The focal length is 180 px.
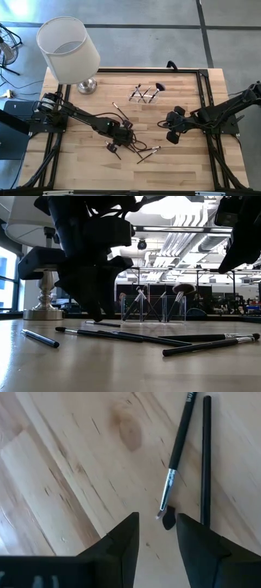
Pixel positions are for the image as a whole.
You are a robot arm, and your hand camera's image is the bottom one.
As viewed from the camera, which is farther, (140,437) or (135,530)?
(140,437)

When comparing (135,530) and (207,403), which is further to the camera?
(207,403)

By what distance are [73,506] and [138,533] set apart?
0.076 metres

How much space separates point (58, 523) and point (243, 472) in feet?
0.484

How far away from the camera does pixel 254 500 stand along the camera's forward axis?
11.0 centimetres

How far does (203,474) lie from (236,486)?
0.023 metres

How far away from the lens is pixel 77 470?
5.77 inches

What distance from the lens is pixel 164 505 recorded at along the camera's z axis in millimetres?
126

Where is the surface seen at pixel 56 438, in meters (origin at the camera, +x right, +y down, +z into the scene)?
(-0.061, -0.043, 0.152)

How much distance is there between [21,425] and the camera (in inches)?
6.35

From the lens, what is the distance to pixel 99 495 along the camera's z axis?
0.141 metres

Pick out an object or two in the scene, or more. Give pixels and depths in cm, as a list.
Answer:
- slim brush [175,455]: 12.1 cm

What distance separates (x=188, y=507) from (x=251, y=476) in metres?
0.046

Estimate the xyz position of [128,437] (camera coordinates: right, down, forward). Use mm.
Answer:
(-2, -40, 134)

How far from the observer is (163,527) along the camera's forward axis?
0.127 metres

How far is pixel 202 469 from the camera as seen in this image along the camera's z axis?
0.387 feet

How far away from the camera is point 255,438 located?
0.109 meters

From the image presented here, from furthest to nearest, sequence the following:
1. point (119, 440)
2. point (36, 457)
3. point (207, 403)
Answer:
point (36, 457) > point (119, 440) > point (207, 403)
